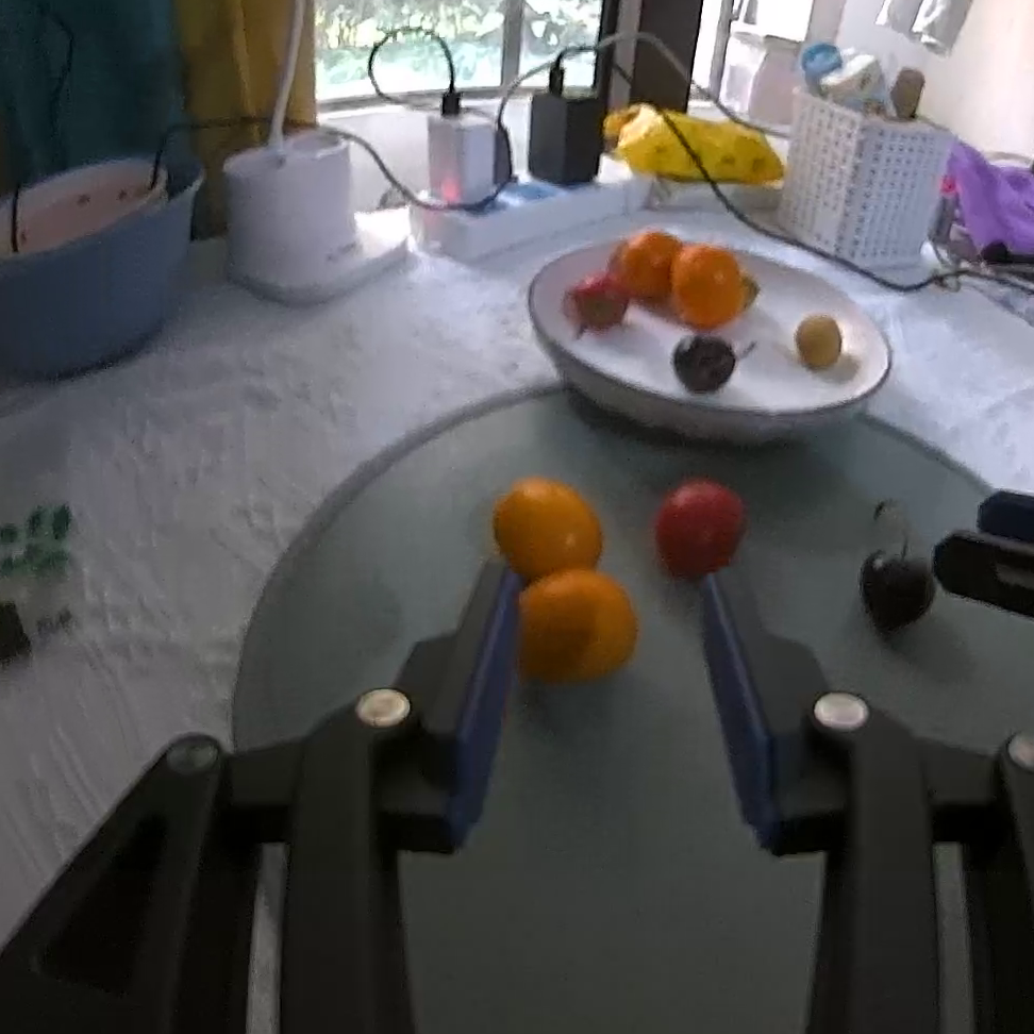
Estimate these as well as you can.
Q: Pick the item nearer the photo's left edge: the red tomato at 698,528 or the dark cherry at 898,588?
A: the red tomato
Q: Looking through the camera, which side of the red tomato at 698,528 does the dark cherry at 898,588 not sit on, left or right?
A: left
